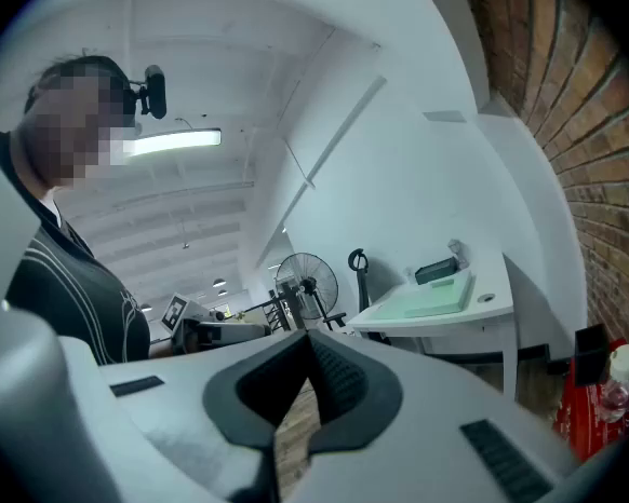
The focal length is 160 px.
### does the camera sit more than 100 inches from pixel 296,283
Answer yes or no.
no

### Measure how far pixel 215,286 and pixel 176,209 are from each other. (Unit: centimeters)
about 286.8 centimeters

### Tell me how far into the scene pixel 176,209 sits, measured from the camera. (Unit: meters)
about 2.873 meters

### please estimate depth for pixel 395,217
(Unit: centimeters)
about 110.8 centimeters

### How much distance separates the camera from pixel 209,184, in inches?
about 96.9 inches

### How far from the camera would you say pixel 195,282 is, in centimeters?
about 475.9 centimeters

